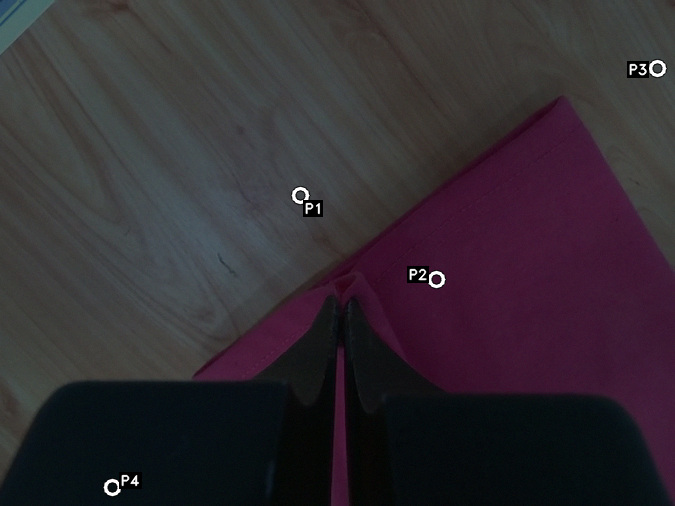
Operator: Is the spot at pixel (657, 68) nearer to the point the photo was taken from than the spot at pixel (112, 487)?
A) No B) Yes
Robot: A
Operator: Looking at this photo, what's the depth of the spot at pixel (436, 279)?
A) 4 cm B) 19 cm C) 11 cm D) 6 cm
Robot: B
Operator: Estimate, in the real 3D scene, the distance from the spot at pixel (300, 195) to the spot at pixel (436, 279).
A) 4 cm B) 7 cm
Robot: B
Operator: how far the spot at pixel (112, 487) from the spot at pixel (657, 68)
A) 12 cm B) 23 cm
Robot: B
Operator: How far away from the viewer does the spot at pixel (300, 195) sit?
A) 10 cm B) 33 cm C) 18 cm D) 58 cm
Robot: C
